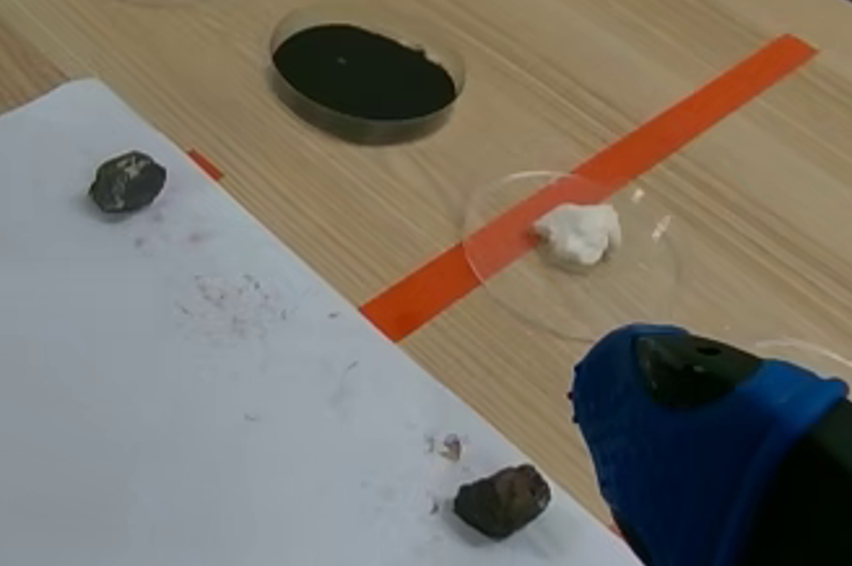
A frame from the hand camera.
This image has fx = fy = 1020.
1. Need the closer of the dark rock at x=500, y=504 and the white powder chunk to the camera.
the dark rock
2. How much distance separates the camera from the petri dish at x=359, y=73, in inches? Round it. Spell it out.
eighteen inches
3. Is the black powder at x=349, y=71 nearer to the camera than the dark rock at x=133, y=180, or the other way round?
the dark rock
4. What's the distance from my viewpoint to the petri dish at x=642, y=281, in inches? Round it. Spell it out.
sixteen inches
